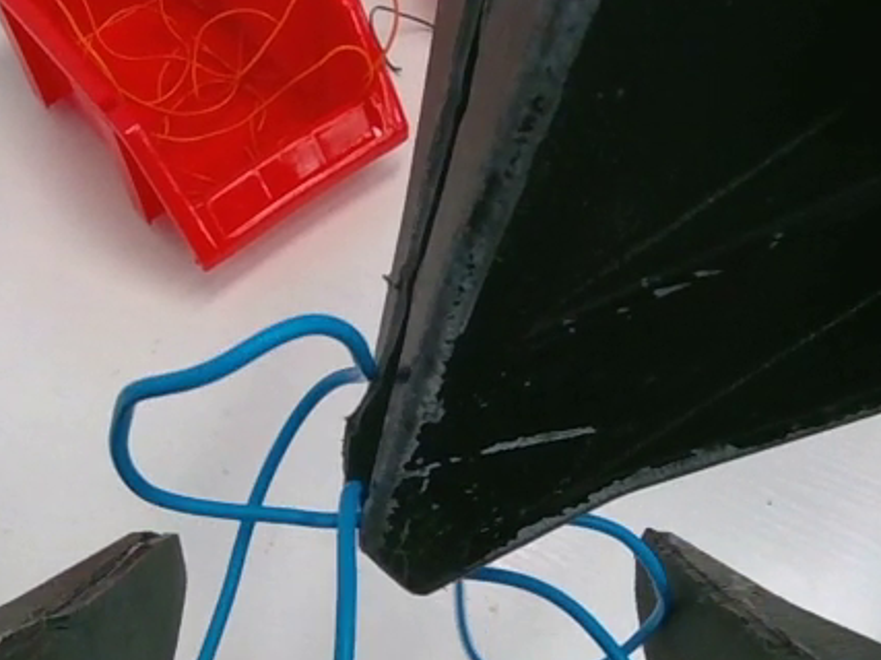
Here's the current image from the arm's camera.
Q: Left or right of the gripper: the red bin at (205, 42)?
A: left
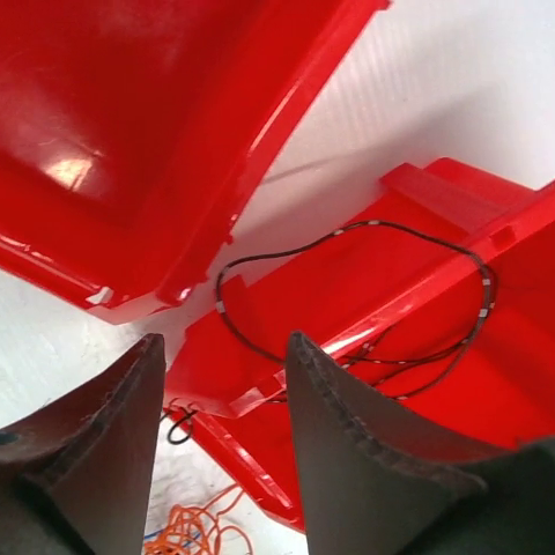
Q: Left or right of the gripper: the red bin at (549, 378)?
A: right
